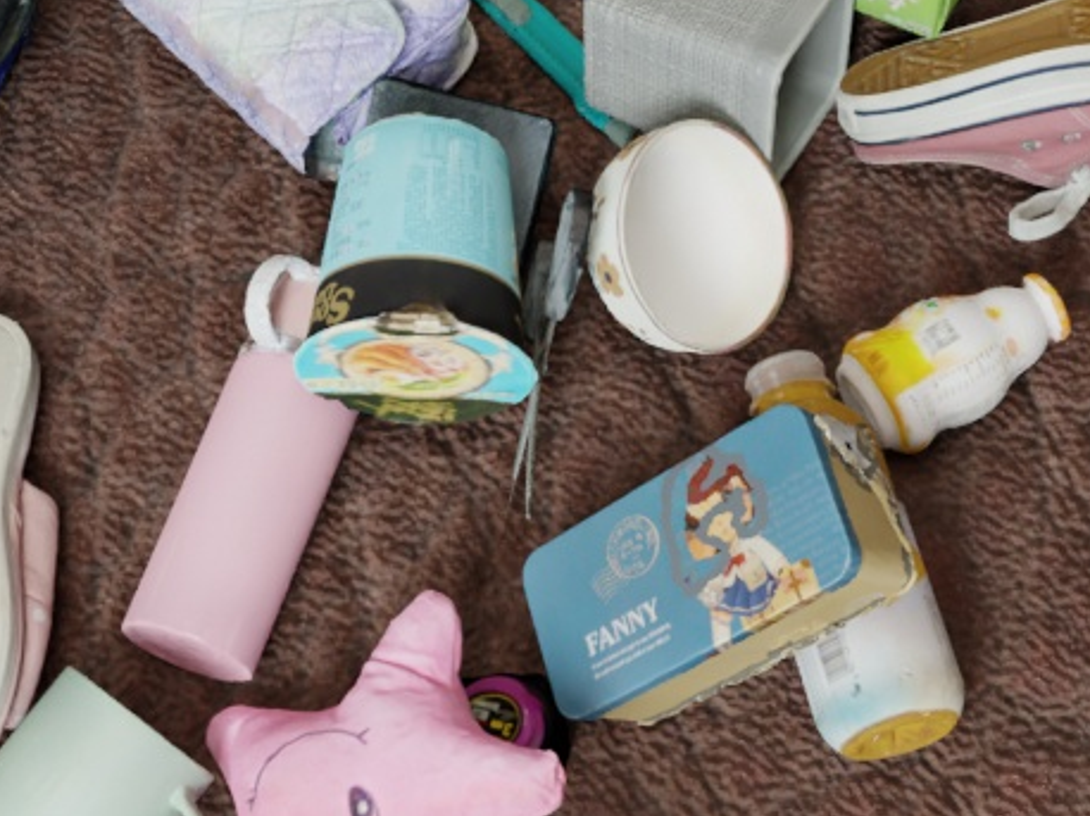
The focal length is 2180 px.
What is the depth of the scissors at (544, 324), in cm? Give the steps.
Opposite edges: (579, 189), (513, 497)
True span across the view ≈ 15.0 cm
Apparent span = sqrt((579 - 513)^2 + (497 - 189)^2) = 315 px
Distance from the camera = focal length * true span / apparent span = 2180 * 15.0 / 315 = 103.8 cm
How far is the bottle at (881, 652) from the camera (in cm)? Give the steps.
Opposite edges: (773, 354), (907, 755)
True span across the view ≈ 19.4 cm
Apparent span = sqrt((907 - 773)^2 + (755 - 354)^2) = 423 px
Distance from the camera = focal length * true span / apparent span = 2180 * 19.4 / 423 = 100.0 cm
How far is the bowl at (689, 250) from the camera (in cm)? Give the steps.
Opposite edges: (696, 117), (696, 356)
True span across the view ≈ 11.7 cm
Apparent span = 356 - 117 = 239 px
Distance from the camera = focal length * true span / apparent span = 2180 * 11.7 / 239 = 106.7 cm
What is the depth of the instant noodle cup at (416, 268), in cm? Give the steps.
Opposite edges: (420, 113), (420, 422)
True span across the view ≈ 14.5 cm
Apparent span = 422 - 113 = 309 px
Distance from the camera = focal length * true span / apparent span = 2180 * 14.5 / 309 = 102.3 cm
